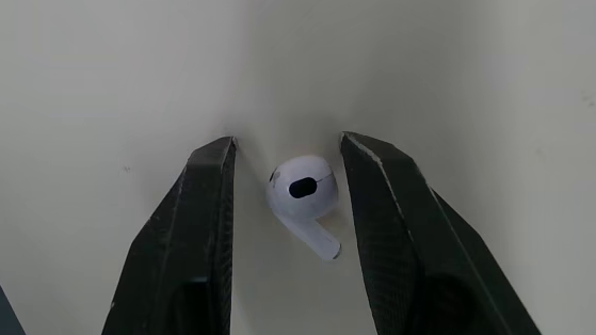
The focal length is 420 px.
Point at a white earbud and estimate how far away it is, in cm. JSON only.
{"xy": [301, 188], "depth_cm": 10.0}
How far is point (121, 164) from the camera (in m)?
0.104
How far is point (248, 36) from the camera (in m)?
0.094
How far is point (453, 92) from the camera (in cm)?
9.8
